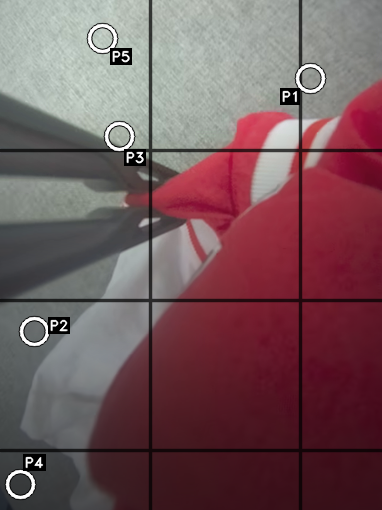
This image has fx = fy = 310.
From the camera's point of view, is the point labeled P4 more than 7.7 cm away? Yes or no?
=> Yes
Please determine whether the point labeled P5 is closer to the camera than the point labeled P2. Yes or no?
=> Yes
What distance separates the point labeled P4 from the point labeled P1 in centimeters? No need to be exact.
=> 24 cm
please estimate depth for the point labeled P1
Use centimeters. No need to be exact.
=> 11 cm
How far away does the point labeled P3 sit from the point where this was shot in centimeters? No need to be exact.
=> 13 cm
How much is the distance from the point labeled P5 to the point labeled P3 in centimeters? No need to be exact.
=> 5 cm
